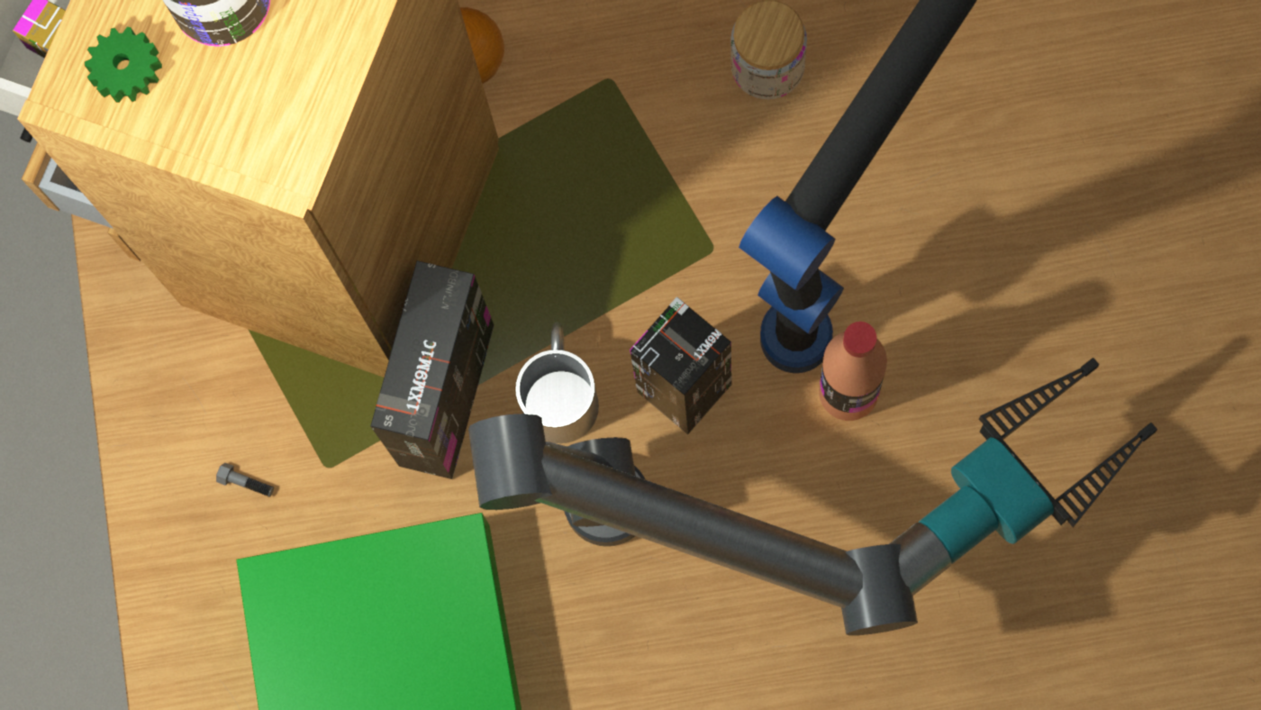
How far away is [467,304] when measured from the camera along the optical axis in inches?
91.41

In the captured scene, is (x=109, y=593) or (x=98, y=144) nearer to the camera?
(x=98, y=144)

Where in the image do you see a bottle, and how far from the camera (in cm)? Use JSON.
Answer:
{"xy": [852, 372], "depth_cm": 231.3}

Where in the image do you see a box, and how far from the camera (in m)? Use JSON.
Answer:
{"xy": [433, 370], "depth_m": 2.295}

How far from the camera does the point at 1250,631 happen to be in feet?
7.908

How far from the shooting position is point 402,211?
2.227 m

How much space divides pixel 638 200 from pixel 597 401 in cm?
22.0

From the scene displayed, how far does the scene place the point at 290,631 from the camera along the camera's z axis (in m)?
2.371

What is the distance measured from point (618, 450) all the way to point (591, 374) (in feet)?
0.364

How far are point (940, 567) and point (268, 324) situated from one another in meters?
0.706

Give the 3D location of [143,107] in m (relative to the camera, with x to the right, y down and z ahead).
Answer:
(-0.384, -0.195, 1.951)

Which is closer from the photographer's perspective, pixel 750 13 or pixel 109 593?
pixel 750 13

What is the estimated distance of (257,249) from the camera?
2107 millimetres

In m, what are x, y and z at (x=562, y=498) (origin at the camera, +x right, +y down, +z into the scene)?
(-0.060, 0.126, 2.179)

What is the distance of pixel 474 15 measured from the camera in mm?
2516

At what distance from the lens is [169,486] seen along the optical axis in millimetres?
2487

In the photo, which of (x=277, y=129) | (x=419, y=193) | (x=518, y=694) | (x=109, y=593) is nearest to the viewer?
(x=277, y=129)

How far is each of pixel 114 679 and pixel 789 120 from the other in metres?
1.319

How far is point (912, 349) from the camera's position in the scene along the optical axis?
2488 millimetres
